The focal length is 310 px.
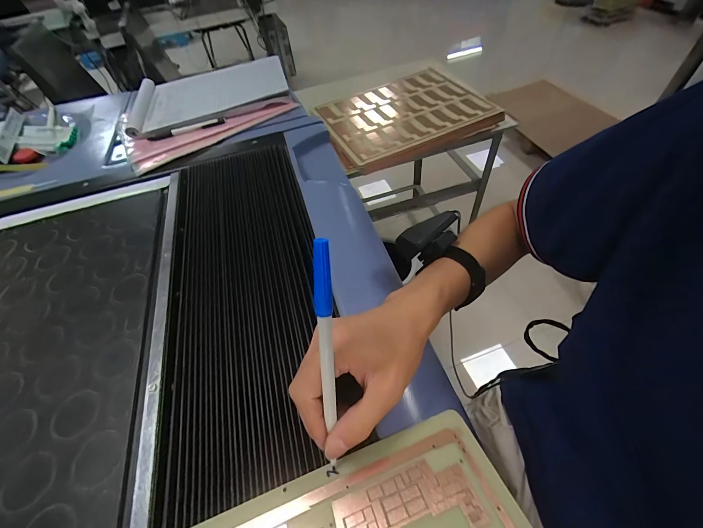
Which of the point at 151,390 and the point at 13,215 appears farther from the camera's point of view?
the point at 13,215

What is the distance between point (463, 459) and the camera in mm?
224

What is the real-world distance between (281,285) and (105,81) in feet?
8.507

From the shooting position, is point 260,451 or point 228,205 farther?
point 228,205

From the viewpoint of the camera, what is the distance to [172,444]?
25.6cm

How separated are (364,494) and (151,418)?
195 millimetres

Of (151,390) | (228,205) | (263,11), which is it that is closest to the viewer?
(151,390)

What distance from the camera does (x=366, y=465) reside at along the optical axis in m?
0.230

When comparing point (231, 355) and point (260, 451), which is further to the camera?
point (231, 355)

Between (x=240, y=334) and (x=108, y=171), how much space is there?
16.10 inches

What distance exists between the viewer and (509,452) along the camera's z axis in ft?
1.208

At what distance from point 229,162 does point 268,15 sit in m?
2.013

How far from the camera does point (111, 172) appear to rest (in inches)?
19.65

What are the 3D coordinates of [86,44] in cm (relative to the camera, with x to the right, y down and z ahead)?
(-155.4, -128.3, 179.0)

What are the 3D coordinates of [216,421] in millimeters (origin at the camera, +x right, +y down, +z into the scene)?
(-118, 138, 267)

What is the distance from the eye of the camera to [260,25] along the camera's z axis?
6.551 feet

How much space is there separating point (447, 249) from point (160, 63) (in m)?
2.116

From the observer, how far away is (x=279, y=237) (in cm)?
38.3

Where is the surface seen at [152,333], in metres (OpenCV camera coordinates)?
(-0.209, 0.073, 0.320)

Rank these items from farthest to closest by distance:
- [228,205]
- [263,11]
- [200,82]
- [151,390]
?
[263,11] → [200,82] → [228,205] → [151,390]

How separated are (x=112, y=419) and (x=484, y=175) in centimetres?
108.3

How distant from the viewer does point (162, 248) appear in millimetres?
389

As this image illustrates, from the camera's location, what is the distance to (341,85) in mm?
1090
